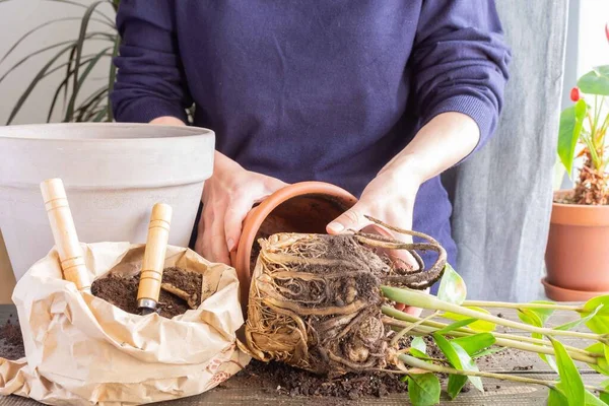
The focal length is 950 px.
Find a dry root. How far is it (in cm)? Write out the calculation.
Location: (329, 298)
Edge pixels: (246, 333), (445, 252)
Size in pixels = √((445 − 246)² + (333 − 252)²) = 215 px
Real size ≈ 20.9 cm
Depth = focal length × real size ÷ size in pixels = 950 × 20.9 ÷ 215 = 92.3 cm
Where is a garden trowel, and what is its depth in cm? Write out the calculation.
Location: (153, 258)
Edge pixels: (144, 314), (162, 203)
Size in pixels = √((162 − 144)² + (314 − 203)²) = 112 px
Real size ≈ 11.2 cm
Depth = focal length × real size ÷ size in pixels = 950 × 11.2 ÷ 112 = 95.0 cm
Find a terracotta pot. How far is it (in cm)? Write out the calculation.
Location: (288, 219)
Edge pixels: (231, 261), (337, 186)
Size in pixels = √((337 − 231)² + (261 − 186)²) = 130 px
Real size ≈ 14.8 cm
Depth = focal length × real size ÷ size in pixels = 950 × 14.8 ÷ 130 = 108.2 cm
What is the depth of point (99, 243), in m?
0.977
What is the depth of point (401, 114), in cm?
142.8
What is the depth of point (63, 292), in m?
0.862
